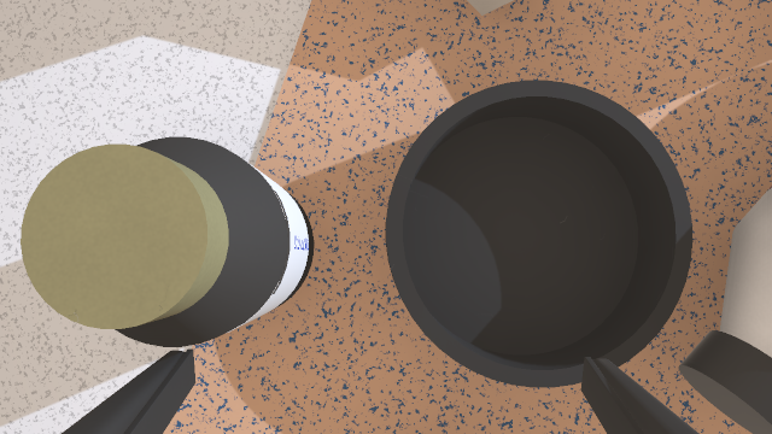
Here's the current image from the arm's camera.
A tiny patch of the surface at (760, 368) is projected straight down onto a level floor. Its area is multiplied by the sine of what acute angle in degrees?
about 58 degrees

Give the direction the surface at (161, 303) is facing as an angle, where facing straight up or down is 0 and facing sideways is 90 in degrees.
about 0 degrees

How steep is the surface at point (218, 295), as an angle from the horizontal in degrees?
about 63 degrees

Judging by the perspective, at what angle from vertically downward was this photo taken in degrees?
about 4 degrees

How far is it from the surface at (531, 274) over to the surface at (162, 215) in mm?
about 121 mm

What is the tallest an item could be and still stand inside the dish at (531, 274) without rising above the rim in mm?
about 22 mm

